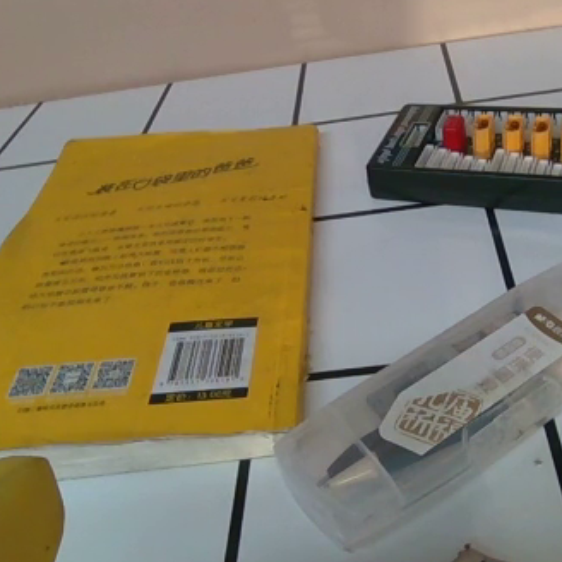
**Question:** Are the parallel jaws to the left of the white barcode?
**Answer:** no

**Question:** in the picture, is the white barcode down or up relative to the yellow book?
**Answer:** down

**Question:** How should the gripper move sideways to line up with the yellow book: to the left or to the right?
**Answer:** left

